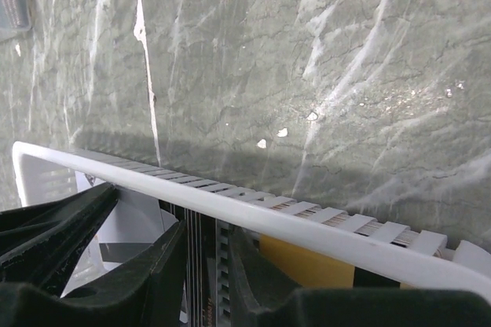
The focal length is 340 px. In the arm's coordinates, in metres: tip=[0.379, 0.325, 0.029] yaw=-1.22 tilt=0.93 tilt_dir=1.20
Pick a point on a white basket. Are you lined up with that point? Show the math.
White basket: pixel (353, 239)
Going straight down, the gripper lands at: (205, 229)
Gap right in the image ≈ 0.070 m
Gap up in the image ≈ 0.025 m (as if seen from straight overhead; perspective puts the point's pixel below the landing spot)
Image right, in the arm's axes = (cos(yaw), sin(yaw)) = (cos(-1.22), sin(-1.22)) = (0.344, -0.939)
Image up, in the arm's axes = (-sin(yaw), cos(yaw)) = (0.939, 0.344)
Move = gap right × image right + gap up × image up = 0.070 × (0.344, -0.939) + 0.025 × (0.939, 0.344) = (0.048, -0.057) m
Goal = tip + move = (0.379, 0.325) + (0.048, -0.057) = (0.427, 0.268) m
Length of the move = √(0.048² + (-0.057)²) = 0.075 m
Lined up (within 0.02 m)? 0.075 ≥ 0.02, so no
